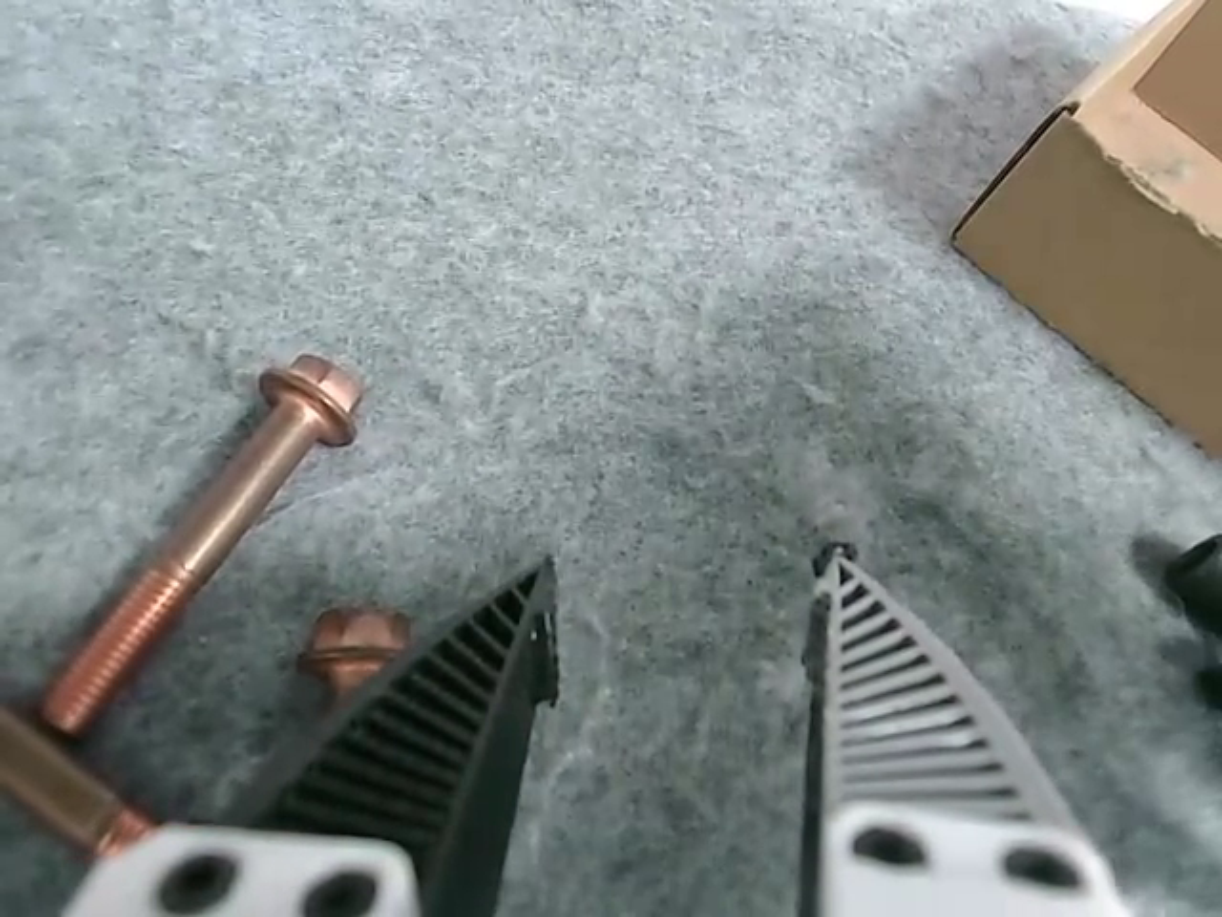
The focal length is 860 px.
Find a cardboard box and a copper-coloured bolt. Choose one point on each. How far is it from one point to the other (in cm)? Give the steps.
Cardboard box: at (1096, 224), depth ≈ 22.8 cm
Copper-coloured bolt: at (354, 640), depth ≈ 14.2 cm
Offset in the image plane ≈ 19.3 cm
Depth offset = 22.8 − 14.2 = 8.6 cm
Total distance = √(offset in the image plane² + depth offset²) = √(19.3² + 8.6²) = 21.1 cm
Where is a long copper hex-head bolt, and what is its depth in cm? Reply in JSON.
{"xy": [312, 396], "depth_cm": 16.2}
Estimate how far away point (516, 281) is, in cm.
20.8
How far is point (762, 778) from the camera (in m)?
0.163
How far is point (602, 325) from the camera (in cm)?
20.8
